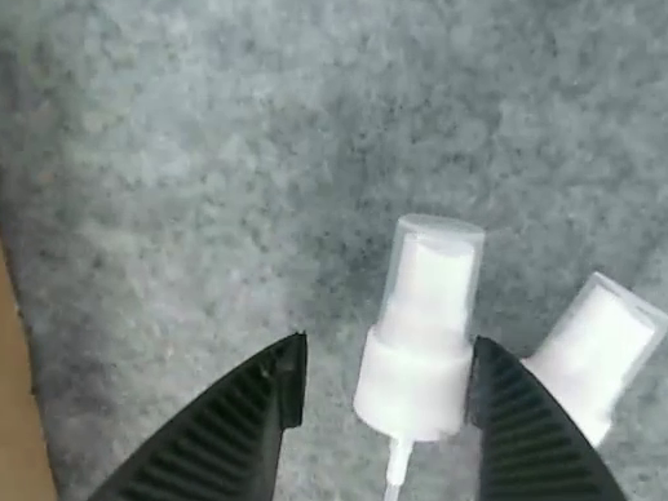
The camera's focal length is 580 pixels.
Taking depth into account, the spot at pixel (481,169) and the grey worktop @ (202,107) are 58 mm apart.
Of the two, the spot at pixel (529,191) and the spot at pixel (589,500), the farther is the spot at pixel (529,191).
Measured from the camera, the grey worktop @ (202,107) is 119 mm away.
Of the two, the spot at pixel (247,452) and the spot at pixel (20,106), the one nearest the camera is the spot at pixel (247,452).
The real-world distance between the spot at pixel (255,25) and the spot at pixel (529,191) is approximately 64 mm.
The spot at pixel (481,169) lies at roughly 118 mm from the camera.
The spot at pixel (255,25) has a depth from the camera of 114 mm.
